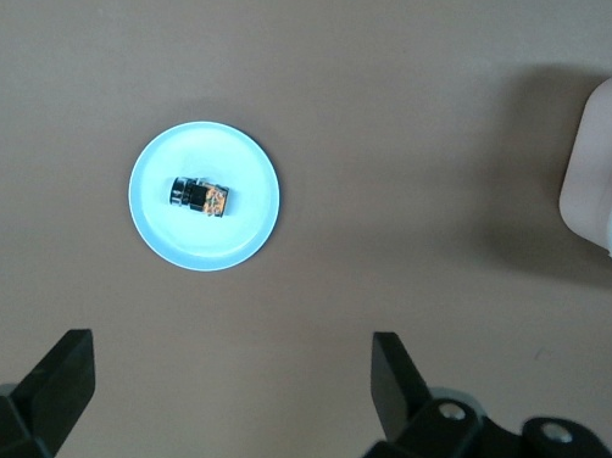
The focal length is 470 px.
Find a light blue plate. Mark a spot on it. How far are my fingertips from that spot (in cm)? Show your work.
Where the fingertips would meet: at (232, 358), depth ≈ 16.4 cm
Light blue plate: at (207, 150), depth ≈ 58.6 cm
Forward = object depth − fingertip depth = 58.6 − 16.4 = 42.2 cm
Right of the fingertips ≈ -5.7 cm
Down from the fingertips ≈ -9.8 cm
Distance = √(forward² + right² + down²) = √(42.2² + (-5.7)² + (-9.8)²) = 43.7 cm
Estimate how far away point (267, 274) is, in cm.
60.8
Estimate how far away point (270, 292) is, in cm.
61.1
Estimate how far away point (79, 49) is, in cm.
58.2
